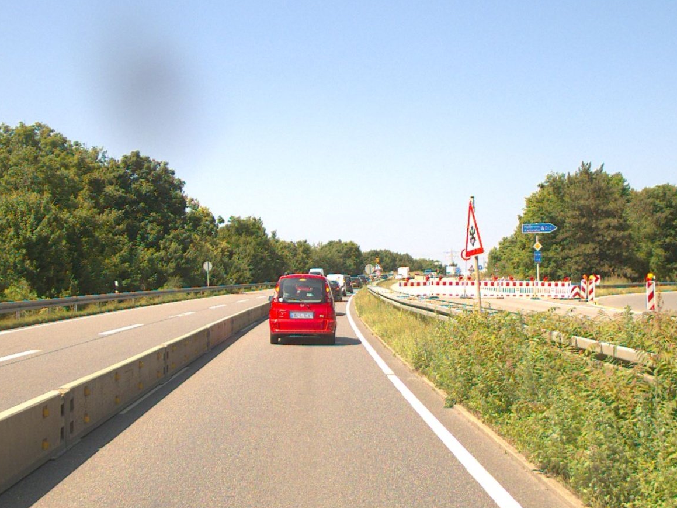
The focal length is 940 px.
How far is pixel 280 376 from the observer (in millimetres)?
15193

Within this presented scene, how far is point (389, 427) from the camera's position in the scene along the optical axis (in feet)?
32.7

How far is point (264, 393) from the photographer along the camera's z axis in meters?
12.7

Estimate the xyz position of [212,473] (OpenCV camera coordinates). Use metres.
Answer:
(-1.00, 1.66, 7.42)

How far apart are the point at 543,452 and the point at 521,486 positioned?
2.36 feet

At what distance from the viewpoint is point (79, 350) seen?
20102 mm

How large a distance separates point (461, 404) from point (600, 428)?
4757 millimetres

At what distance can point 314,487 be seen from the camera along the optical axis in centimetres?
701

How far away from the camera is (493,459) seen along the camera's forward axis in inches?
320

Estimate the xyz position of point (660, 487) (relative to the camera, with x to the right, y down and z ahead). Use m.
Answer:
(1.93, 1.34, 5.66)

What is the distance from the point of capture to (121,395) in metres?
10.5

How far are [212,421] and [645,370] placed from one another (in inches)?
194

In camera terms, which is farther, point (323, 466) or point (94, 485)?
point (323, 466)

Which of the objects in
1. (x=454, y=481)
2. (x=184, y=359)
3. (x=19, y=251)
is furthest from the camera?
(x=19, y=251)

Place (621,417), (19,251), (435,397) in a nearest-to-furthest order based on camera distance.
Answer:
1. (621,417)
2. (435,397)
3. (19,251)

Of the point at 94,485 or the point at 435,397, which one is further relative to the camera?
the point at 435,397

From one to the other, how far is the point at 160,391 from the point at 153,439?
3.96 m

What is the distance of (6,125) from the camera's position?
66.0 meters

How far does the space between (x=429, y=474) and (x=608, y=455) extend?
5.57 feet

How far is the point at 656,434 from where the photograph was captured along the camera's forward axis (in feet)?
19.9

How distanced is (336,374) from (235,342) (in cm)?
820

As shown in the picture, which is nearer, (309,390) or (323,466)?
(323,466)

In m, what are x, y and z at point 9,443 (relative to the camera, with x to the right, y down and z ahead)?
(-2.36, 1.30, 6.69)
